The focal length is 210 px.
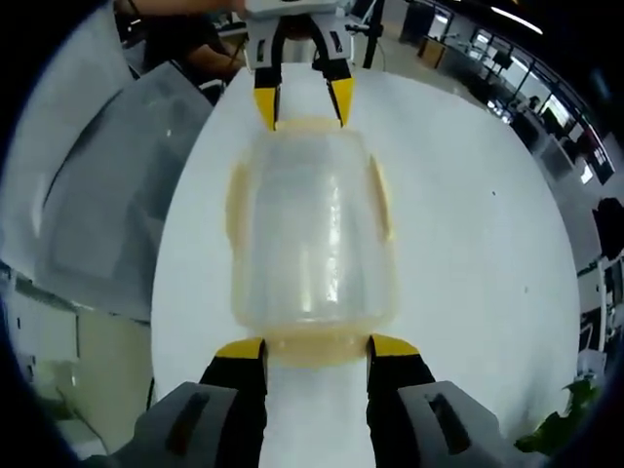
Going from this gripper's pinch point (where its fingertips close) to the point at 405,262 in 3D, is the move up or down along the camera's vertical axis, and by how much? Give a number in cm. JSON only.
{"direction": "up", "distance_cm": 2.8}

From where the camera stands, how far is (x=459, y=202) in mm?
282

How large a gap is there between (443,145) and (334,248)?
0.355m

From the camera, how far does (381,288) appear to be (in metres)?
0.201

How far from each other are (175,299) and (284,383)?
156 millimetres

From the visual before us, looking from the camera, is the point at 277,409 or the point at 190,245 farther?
the point at 190,245

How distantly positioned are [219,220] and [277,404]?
22.5cm

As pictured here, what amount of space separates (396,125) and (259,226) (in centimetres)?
33.8

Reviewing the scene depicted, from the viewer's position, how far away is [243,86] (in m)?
0.383

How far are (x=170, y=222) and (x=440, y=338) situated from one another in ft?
1.257

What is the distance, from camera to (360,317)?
17.6 cm

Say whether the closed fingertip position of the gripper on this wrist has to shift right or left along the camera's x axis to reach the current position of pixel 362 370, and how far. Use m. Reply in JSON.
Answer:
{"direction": "right", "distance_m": 0.039}

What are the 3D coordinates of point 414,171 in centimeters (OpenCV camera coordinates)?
(16.2, -11.2, 29.6)

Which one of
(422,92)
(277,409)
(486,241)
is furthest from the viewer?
(422,92)

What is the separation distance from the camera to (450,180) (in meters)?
0.298

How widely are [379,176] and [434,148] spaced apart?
17.6cm

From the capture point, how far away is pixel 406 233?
0.250 meters

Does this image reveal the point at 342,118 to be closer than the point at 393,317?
Yes

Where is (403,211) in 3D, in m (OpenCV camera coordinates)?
(0.120, -0.040, 0.262)

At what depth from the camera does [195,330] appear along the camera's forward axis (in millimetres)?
187

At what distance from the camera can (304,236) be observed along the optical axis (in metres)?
0.192

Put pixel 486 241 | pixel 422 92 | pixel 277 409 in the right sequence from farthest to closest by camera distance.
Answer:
pixel 422 92 → pixel 486 241 → pixel 277 409

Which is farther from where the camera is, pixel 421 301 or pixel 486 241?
pixel 486 241

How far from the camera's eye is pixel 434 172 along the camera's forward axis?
11.84 inches

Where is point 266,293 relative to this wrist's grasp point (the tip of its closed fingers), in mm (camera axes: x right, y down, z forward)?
(-54, -8, 46)

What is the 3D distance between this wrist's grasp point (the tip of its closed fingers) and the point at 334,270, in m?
0.062

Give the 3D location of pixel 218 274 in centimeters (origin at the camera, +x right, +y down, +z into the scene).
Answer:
(-10.9, 3.9, 21.4)
